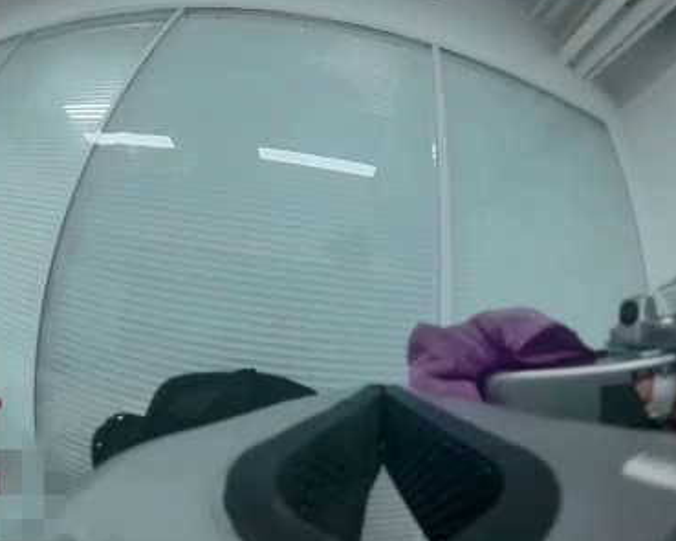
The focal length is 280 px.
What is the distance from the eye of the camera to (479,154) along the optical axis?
85.4 centimetres

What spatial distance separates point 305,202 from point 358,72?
0.571 meters

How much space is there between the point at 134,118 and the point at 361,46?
0.876m

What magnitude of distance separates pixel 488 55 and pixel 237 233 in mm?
1370

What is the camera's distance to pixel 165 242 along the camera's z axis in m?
0.684

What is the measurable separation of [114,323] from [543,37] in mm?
2537

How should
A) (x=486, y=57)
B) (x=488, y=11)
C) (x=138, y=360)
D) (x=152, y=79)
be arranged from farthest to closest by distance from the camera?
(x=488, y=11) > (x=486, y=57) > (x=152, y=79) > (x=138, y=360)

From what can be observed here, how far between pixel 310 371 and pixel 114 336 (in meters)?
0.523

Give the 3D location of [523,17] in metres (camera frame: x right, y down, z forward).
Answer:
(1.181, -1.666, 1.151)

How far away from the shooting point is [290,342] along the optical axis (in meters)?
0.679

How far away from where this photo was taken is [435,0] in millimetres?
1034

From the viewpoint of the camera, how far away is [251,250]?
70.8 centimetres

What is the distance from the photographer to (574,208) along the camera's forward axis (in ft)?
2.838

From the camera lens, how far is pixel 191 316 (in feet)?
2.167

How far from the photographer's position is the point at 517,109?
93.9 cm

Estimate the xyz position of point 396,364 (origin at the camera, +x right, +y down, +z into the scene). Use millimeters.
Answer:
(151, 247, 697)

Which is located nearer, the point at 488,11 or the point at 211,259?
the point at 211,259

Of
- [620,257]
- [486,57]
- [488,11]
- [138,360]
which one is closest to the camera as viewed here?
[138,360]

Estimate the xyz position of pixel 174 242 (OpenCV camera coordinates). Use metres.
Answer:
(-0.435, -0.069, 0.687)

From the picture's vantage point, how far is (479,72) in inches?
37.77

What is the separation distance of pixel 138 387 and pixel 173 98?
2.889ft

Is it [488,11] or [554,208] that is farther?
[488,11]

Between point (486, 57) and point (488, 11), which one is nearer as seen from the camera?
point (486, 57)
